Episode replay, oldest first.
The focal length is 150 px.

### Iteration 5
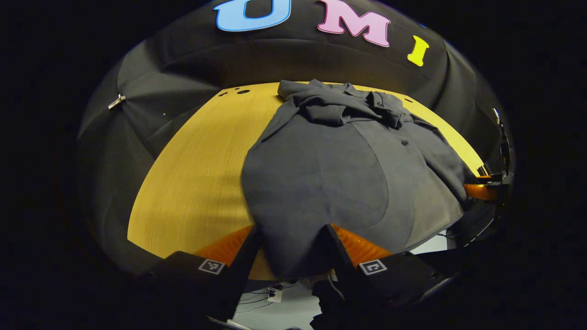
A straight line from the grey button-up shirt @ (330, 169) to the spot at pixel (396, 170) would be 12 cm long.
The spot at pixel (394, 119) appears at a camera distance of 26 cm.
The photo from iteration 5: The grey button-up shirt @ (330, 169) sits 20 cm from the camera.

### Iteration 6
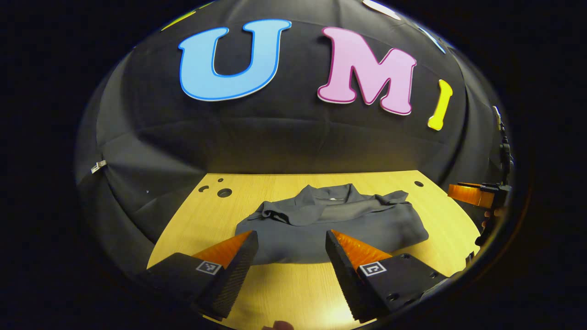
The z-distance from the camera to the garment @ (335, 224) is 35 cm.

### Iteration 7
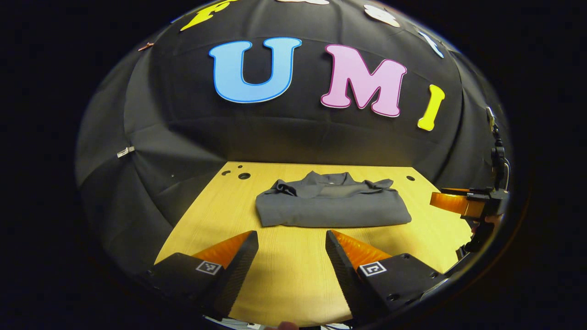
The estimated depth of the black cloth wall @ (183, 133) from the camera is 55 cm.
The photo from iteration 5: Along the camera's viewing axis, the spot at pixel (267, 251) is 13 cm out.
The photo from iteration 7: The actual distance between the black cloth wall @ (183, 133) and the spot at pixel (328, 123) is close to 67 cm.
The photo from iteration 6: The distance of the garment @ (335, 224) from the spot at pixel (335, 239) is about 25 cm.
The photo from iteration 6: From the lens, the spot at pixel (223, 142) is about 46 cm away.
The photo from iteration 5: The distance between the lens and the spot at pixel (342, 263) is 8 cm.
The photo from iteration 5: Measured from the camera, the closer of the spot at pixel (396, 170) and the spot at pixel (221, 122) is the spot at pixel (396, 170).
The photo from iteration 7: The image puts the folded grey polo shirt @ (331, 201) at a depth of 44 cm.
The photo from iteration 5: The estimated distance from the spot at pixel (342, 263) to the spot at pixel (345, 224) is 7 cm.
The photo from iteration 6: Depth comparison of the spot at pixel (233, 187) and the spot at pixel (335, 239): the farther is the spot at pixel (233, 187).
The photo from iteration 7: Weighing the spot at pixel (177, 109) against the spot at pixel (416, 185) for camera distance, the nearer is the spot at pixel (177, 109).
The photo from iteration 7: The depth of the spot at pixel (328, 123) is 55 cm.
